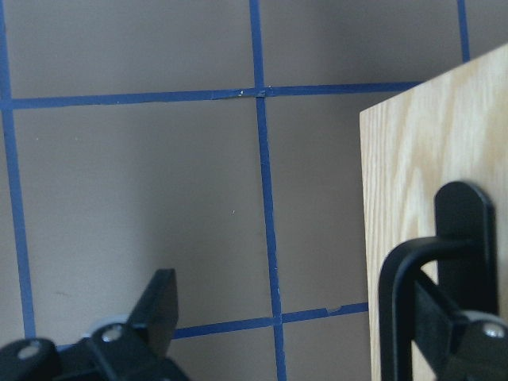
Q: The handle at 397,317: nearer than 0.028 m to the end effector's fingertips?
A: no
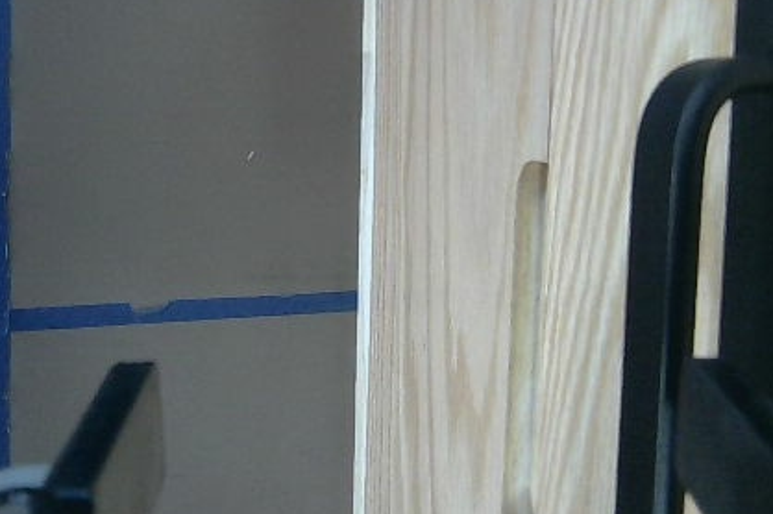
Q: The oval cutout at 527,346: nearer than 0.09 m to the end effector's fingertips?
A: no
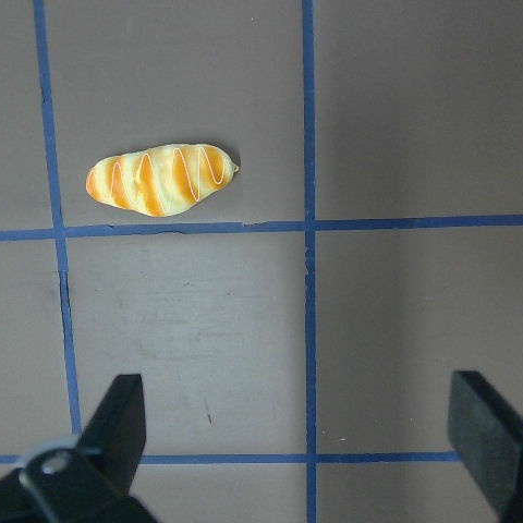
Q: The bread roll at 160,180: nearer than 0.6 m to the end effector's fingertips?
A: yes
